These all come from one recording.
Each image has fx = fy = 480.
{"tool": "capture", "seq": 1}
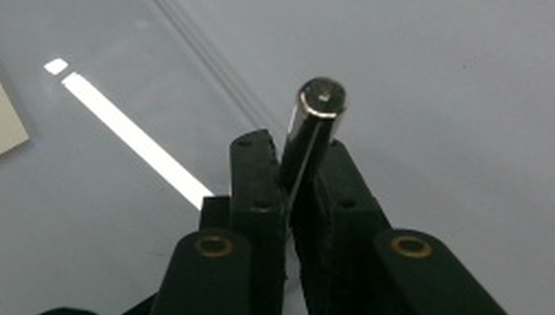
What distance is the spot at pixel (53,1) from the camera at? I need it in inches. 5.5 inches
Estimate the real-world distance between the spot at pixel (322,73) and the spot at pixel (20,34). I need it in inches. 3.5 inches
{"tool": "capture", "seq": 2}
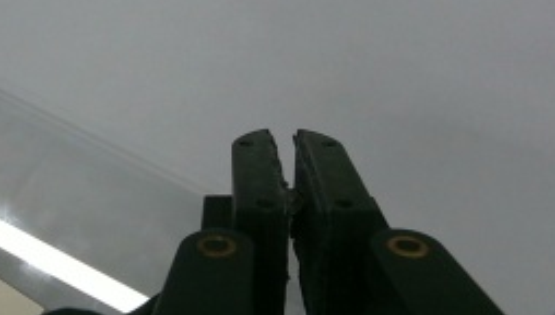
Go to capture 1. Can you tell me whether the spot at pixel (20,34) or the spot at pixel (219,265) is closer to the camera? the spot at pixel (219,265)
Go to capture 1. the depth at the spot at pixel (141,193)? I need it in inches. 4.7 inches
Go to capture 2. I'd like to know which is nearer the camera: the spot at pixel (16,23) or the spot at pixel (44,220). the spot at pixel (44,220)
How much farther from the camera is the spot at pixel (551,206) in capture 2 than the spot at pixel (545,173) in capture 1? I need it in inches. 1.2 inches
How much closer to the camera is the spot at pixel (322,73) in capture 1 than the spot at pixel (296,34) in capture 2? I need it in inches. 1.6 inches
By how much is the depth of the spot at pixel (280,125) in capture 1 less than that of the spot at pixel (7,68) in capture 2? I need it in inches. 1.7 inches
